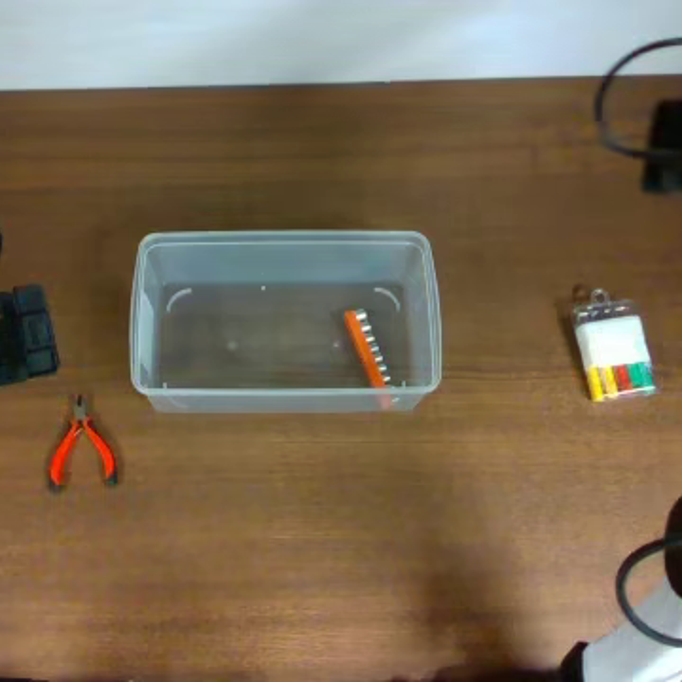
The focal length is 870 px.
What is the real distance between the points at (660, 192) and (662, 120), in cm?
5.3
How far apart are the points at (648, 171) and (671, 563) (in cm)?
29.7
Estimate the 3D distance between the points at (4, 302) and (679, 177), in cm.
49.1
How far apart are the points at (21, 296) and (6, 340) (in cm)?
4.1
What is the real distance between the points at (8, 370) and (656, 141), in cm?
50.4
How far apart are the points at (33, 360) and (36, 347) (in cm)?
1.0
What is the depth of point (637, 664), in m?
0.606
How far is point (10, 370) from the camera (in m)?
0.610
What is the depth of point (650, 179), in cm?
65.5
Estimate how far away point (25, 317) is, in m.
0.628
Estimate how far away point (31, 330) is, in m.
0.630
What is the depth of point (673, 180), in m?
0.627
